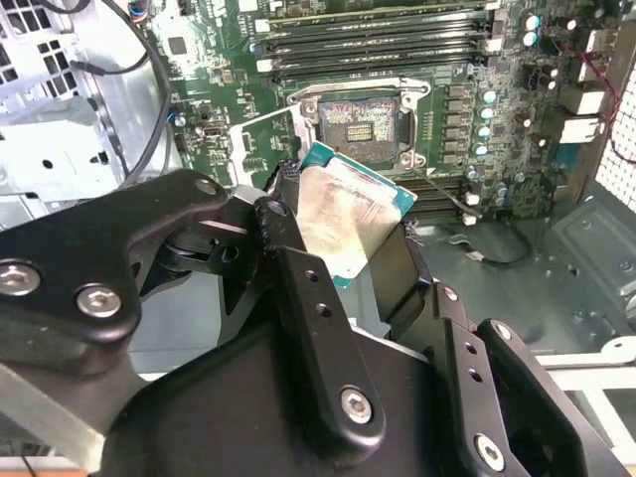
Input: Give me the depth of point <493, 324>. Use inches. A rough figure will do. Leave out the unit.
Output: 4
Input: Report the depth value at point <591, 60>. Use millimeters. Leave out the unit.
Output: 252
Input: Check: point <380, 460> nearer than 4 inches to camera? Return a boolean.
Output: True
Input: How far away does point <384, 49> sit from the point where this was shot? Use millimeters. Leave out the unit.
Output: 263
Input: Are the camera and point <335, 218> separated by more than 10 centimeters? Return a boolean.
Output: True
